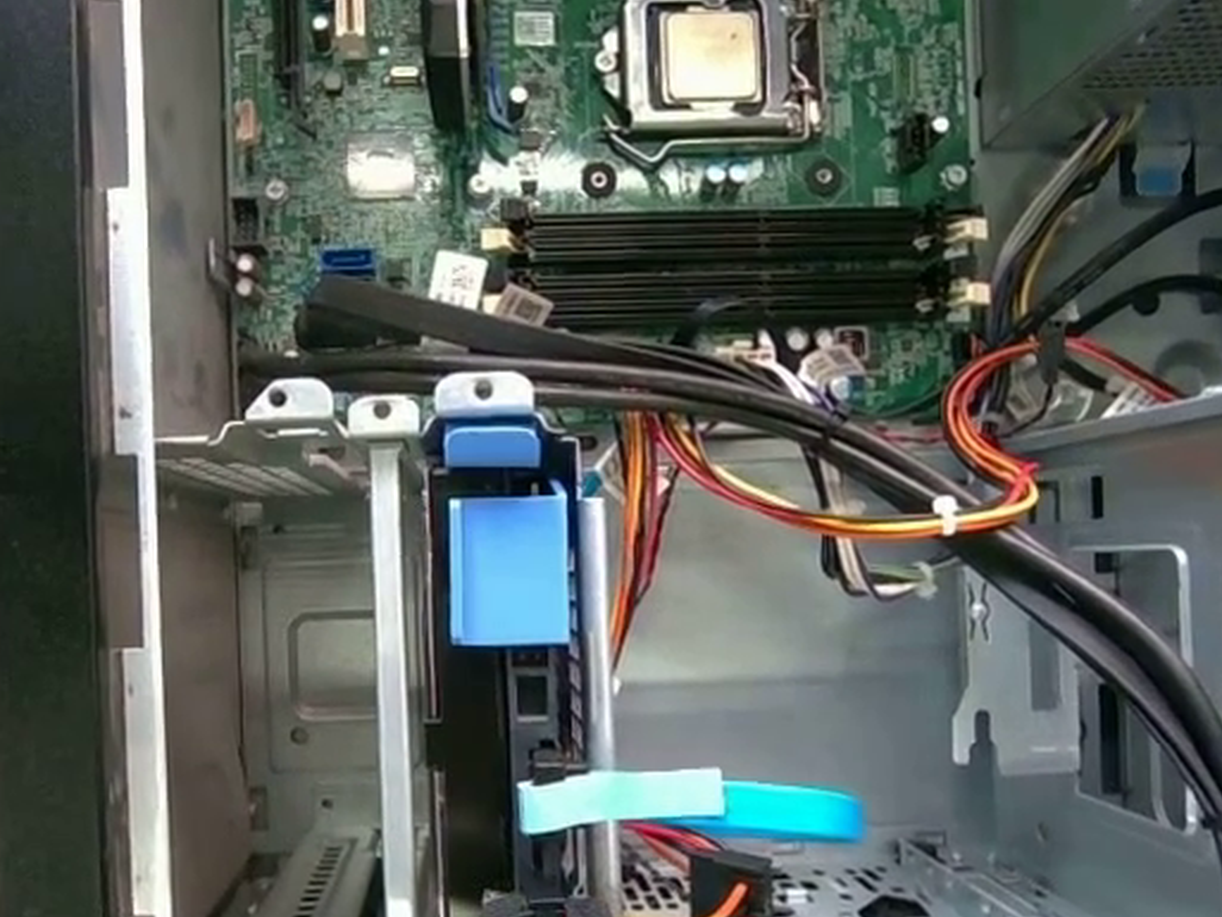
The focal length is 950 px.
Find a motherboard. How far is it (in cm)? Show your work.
Position in the image: (599, 158)
Edge pixels: (232, 198), (968, 198)
Span in the image = 968 - 232 = 736 px
Real span ≈ 24.4 cm
Distance = focal length × real span / span in the image = 950 × 24.4 / 736 = 31.5 cm
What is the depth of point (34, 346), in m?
0.149
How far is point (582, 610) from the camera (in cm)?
17.7
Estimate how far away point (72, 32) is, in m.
0.150
